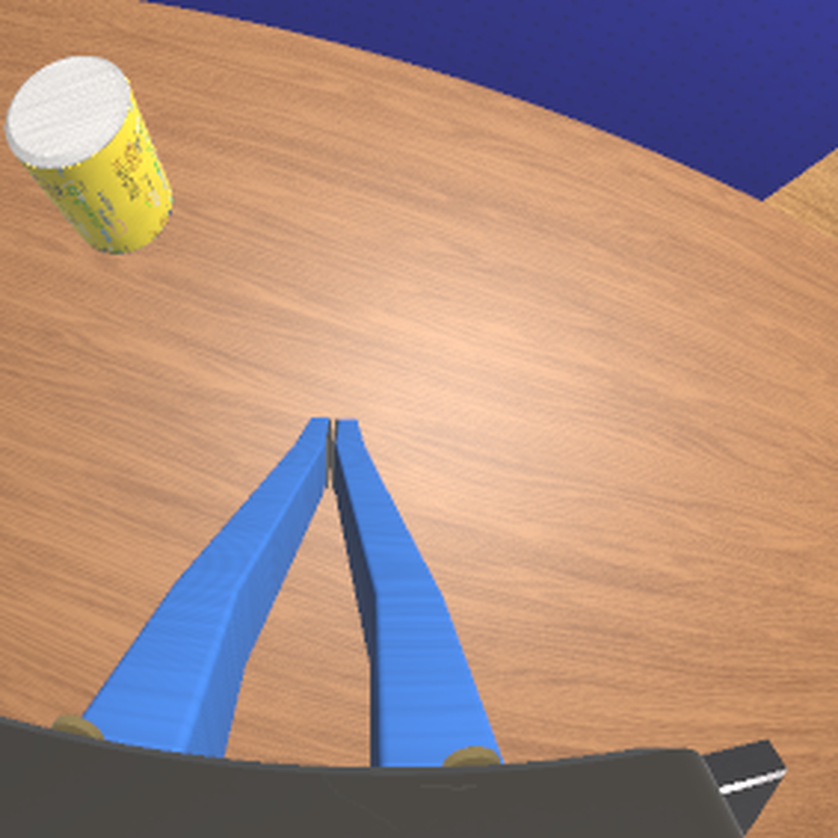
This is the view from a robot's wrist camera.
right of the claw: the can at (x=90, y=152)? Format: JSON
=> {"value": false}
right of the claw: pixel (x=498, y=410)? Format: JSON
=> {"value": true}
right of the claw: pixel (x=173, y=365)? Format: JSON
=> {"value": false}
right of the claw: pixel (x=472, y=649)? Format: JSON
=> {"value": true}
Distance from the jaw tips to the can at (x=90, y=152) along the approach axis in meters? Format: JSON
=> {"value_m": 0.126}
